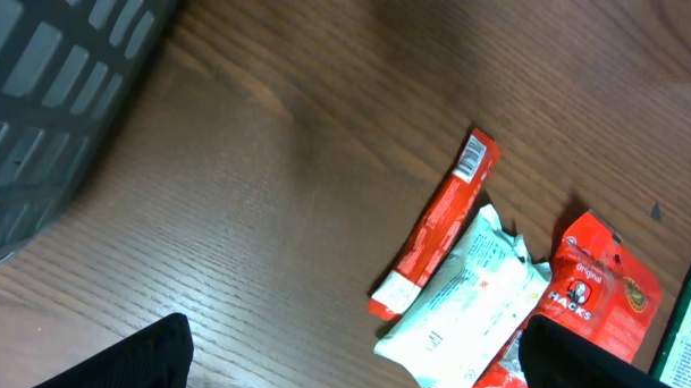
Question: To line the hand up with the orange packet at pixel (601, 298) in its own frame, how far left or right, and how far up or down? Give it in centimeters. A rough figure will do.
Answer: It's 18 cm to the right and 11 cm down.

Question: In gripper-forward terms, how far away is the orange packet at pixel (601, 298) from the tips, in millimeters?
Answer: Still 142 mm.

